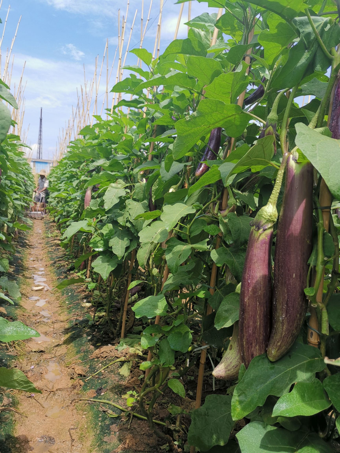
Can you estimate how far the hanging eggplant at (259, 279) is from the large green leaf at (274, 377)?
15.2 centimetres
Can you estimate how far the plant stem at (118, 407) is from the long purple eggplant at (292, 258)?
111.7 centimetres
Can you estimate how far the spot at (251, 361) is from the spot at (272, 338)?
4.8 centimetres
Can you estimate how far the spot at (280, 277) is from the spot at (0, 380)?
82.6 centimetres
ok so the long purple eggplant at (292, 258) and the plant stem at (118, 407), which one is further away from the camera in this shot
the plant stem
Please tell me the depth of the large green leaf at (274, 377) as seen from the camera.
75.9 centimetres
